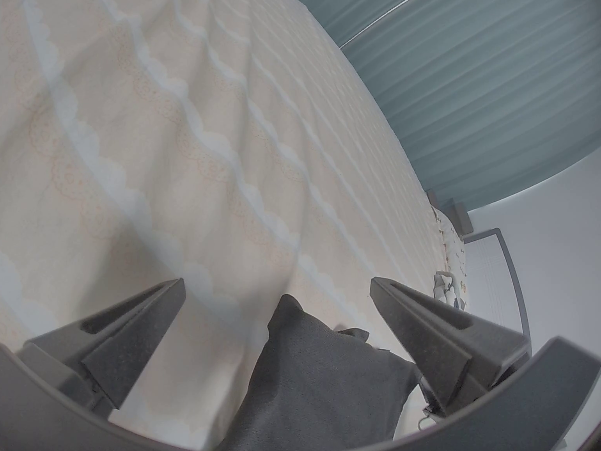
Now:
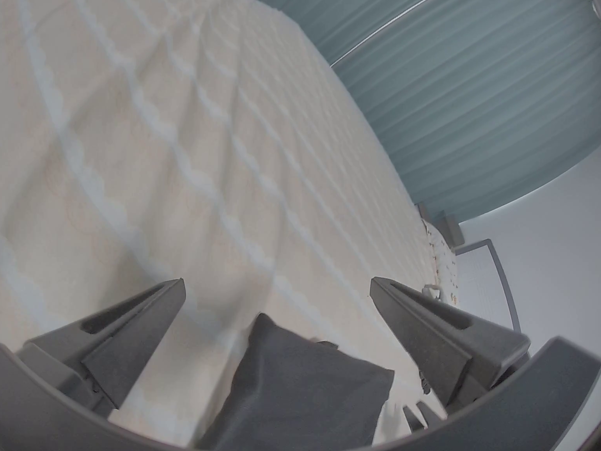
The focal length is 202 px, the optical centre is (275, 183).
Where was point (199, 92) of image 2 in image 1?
[210, 54]
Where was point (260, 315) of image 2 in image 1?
[285, 297]
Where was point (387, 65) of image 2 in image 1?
[396, 48]
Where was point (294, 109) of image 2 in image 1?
[308, 82]
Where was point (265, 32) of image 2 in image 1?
[274, 8]
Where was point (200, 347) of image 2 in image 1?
[217, 341]
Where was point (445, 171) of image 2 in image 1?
[455, 157]
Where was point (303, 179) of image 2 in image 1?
[322, 152]
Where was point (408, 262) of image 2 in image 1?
[422, 247]
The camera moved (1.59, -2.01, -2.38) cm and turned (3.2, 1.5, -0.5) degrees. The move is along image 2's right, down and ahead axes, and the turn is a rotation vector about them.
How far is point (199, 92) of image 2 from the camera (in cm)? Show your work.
In image 1: (210, 54)
Lens distortion: too large to triangulate
Depth by eye: about 20.9 cm
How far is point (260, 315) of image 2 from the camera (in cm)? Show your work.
In image 1: (285, 297)
Lens distortion: too large to triangulate
Depth by eye: about 15.9 cm
